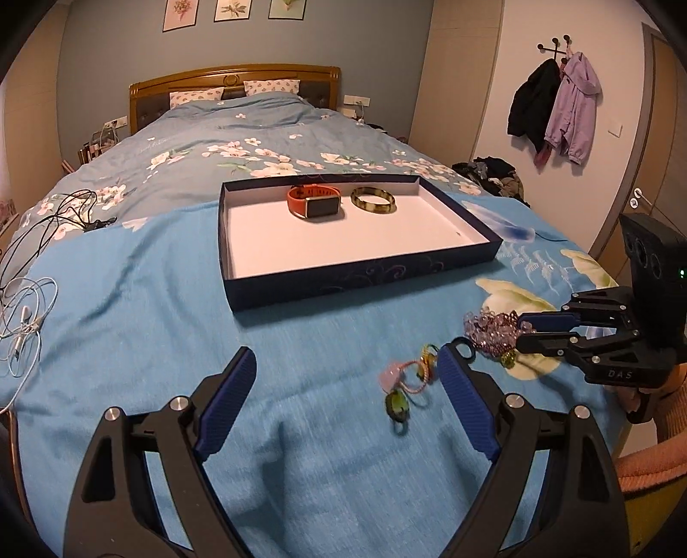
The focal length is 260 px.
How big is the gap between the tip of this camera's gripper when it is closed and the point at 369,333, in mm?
62

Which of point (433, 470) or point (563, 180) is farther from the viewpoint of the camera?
point (563, 180)

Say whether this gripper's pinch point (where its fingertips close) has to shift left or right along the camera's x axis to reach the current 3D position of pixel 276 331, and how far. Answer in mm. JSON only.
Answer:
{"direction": "left", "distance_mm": 49}

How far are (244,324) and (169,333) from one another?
5.9 centimetres

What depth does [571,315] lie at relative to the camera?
0.162 m

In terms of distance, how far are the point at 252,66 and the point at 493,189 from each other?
6.609ft

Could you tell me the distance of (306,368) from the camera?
0.161 m

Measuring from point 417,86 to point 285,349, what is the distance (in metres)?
2.851

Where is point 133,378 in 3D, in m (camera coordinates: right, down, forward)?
(-0.142, 0.067, 0.124)

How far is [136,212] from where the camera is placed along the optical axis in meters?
0.385

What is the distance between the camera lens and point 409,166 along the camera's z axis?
0.855 meters

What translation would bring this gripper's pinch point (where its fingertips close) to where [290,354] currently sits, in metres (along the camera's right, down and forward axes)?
(-0.037, 0.016, 0.037)

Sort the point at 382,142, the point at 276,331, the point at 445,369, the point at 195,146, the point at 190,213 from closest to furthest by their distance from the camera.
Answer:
the point at 445,369
the point at 276,331
the point at 190,213
the point at 195,146
the point at 382,142

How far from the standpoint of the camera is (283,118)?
1.390 metres

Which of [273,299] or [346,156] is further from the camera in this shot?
[346,156]

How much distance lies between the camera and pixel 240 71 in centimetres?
147.9

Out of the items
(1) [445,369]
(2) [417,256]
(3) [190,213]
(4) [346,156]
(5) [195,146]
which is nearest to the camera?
(1) [445,369]

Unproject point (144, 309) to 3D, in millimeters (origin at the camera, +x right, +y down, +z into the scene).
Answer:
(-164, 26, 167)

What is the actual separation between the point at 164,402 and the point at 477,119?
2288 millimetres

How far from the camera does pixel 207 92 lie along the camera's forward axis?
1.404 meters

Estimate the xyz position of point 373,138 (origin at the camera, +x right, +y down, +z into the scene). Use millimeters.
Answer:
(128, -663, 1141)

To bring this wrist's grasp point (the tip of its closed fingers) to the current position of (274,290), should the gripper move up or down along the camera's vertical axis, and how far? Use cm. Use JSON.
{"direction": "up", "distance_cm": 2.5}

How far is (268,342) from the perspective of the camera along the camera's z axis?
17.1 cm

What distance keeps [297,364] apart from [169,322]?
0.104m

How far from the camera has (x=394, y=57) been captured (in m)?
1.820

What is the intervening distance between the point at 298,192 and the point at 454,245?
8.19 inches

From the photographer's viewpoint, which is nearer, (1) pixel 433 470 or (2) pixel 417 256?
(1) pixel 433 470
